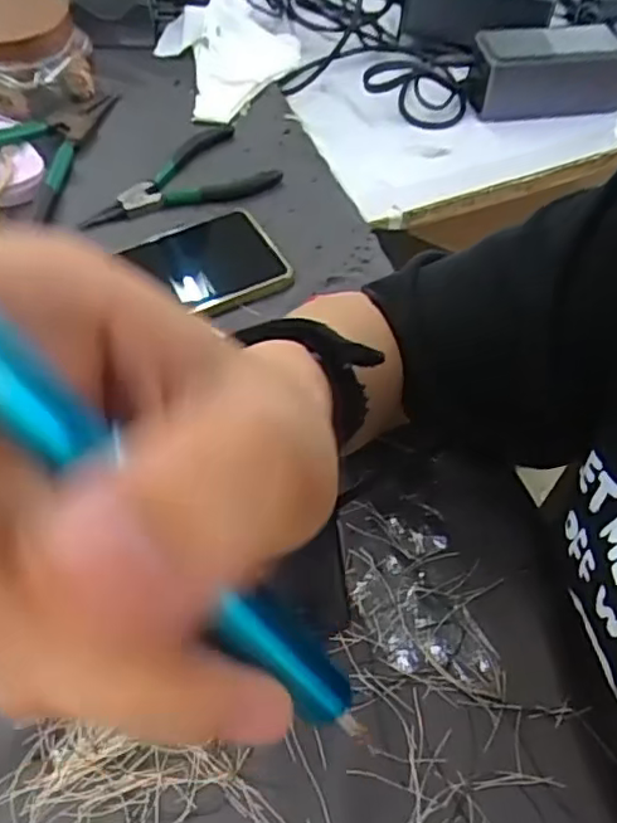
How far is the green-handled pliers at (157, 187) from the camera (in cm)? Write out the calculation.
Edges: (77, 225), (276, 186)
Physical size across the view ≈ 14.9 cm
Apparent size = √((276 − 77)² + (225 − 186)²) = 203 px
Focal length ≈ 700 px
Depth = focal length × physical size / apparent size = 700 × 14.9 / 203 = 51.4 cm
